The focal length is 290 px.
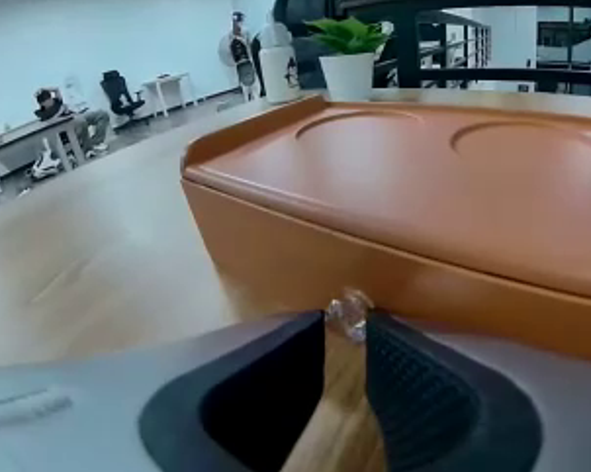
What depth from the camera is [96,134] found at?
3628 mm

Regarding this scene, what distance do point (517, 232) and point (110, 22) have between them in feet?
22.355

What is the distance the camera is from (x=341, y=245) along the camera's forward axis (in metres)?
0.116

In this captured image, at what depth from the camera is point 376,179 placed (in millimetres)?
123

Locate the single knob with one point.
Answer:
(345, 312)

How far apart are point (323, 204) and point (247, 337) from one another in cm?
5.7

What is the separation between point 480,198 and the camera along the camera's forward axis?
0.101 meters

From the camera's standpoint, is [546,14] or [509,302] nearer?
[509,302]

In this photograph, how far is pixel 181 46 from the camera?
5301 mm

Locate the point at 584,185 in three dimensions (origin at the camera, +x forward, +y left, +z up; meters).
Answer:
(0.090, -0.122, 0.015)

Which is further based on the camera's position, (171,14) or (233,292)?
(171,14)

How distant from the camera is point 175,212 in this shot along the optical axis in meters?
0.291

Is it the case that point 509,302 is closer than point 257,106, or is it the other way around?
point 509,302

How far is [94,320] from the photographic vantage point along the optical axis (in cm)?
18.3

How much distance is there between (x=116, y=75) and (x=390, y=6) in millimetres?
5979

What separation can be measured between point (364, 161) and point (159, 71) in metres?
6.736

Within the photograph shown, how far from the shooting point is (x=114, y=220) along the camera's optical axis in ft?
0.983

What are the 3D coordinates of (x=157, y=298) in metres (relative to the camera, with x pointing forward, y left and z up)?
(0.193, 0.090, -0.043)
